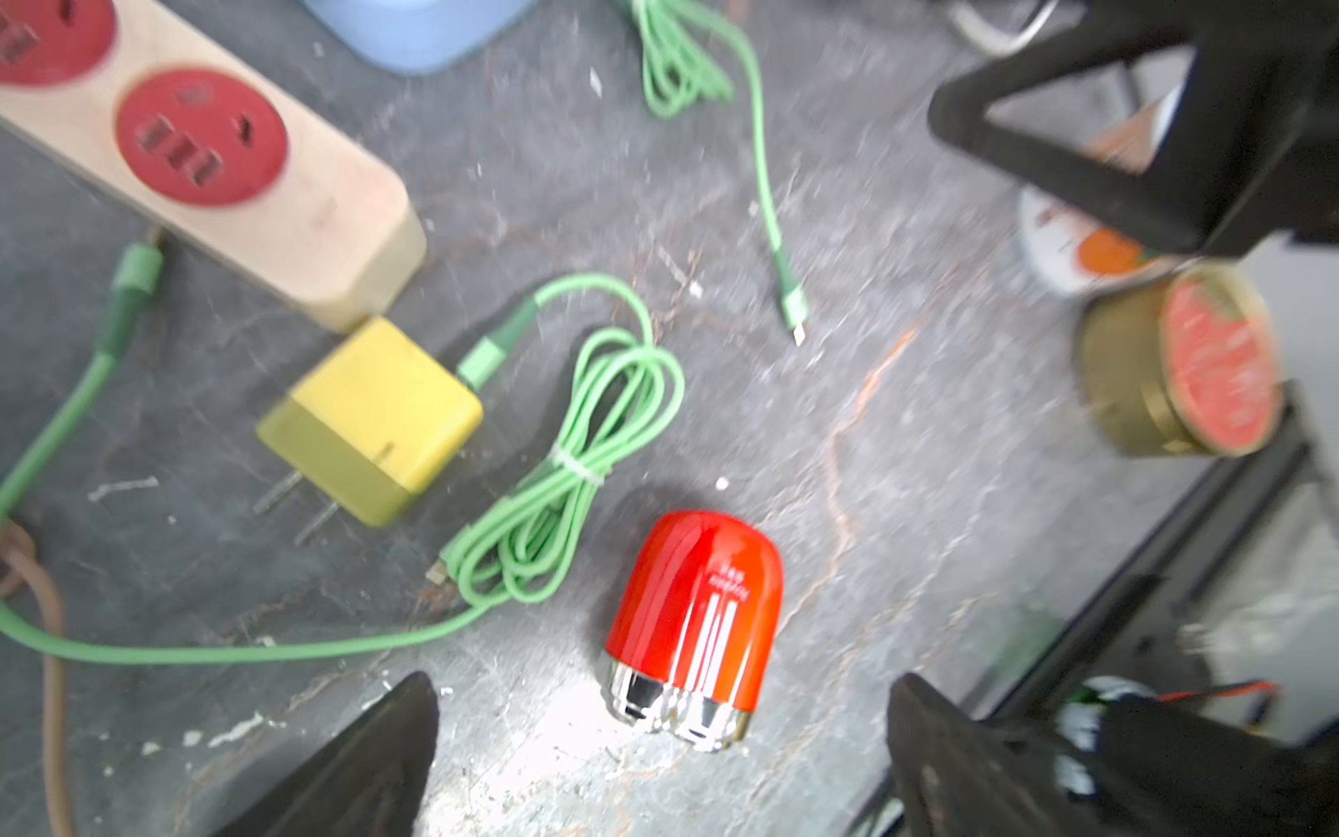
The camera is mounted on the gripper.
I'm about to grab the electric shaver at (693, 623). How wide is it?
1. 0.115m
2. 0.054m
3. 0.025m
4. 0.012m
2
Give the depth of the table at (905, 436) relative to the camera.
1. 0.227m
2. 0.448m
1
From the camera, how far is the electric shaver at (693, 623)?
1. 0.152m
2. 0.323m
1
